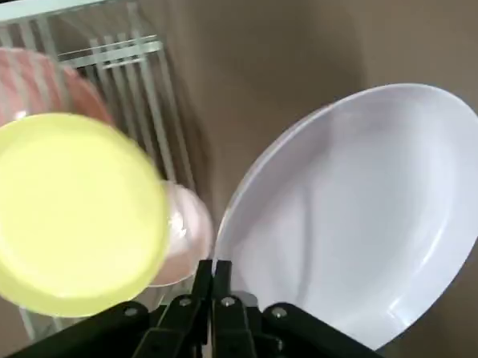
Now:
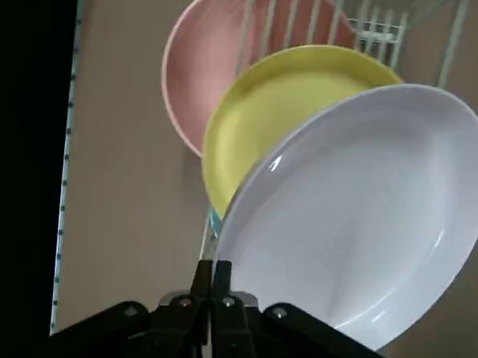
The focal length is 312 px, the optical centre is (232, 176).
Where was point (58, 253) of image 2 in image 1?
out of view
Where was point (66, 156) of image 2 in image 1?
out of view
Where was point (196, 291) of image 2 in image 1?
on the gripper
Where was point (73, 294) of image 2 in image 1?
out of view
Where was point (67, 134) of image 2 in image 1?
out of view
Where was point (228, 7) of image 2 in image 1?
out of view
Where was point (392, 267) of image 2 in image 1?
hidden
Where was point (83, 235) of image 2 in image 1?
out of view
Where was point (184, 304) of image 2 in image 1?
on the gripper
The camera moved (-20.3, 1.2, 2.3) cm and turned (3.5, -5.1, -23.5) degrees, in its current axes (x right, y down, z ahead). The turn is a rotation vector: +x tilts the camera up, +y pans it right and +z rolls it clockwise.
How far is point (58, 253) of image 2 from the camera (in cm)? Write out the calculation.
Match in image 1: out of view, so can't triangulate
Depth ≈ 48.8 cm
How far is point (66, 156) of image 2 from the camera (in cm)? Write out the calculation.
Match in image 1: out of view, so can't triangulate
Depth ≈ 47.2 cm
